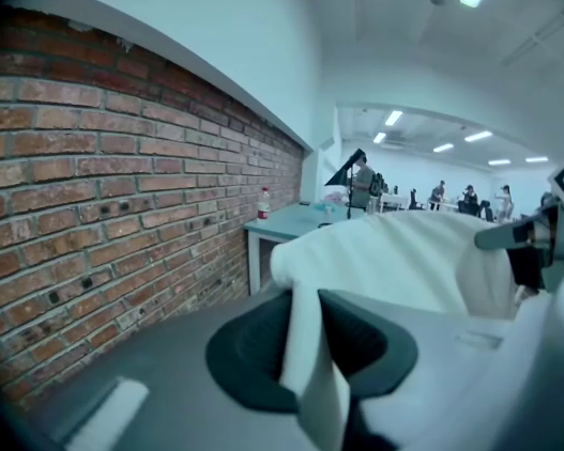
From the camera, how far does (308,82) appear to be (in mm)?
1198

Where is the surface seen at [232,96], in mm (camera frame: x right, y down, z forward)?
(-239, -573, 592)

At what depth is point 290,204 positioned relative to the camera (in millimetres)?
1726

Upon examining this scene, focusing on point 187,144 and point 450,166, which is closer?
point 187,144

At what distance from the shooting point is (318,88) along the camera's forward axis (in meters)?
1.519

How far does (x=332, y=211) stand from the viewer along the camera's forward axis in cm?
147.8

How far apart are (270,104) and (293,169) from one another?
3.041 ft

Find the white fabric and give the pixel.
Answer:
[308, 356]

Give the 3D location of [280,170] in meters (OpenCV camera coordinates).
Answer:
(-0.015, -0.478, 1.347)

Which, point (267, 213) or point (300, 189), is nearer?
point (267, 213)

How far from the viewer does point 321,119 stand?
5.606ft

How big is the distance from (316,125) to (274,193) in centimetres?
117.4

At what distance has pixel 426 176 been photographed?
4.137 meters

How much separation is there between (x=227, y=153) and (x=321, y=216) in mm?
859

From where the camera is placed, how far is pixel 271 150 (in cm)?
112.4

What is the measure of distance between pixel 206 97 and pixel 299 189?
4.927ft

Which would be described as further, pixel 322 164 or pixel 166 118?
pixel 322 164

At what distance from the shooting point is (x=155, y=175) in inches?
17.52
